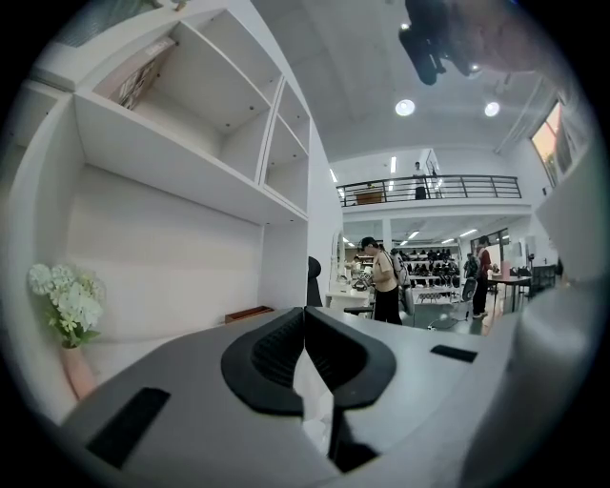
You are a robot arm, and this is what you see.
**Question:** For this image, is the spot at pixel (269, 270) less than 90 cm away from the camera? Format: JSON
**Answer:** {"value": true}

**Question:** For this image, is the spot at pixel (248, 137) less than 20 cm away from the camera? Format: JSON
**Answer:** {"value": false}

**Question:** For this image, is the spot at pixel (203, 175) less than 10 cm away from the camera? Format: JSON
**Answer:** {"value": false}

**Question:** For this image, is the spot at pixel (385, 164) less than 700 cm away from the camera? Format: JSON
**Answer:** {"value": true}

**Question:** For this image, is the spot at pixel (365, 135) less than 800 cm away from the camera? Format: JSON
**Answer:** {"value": true}

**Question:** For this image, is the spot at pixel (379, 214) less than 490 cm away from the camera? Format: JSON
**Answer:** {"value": true}

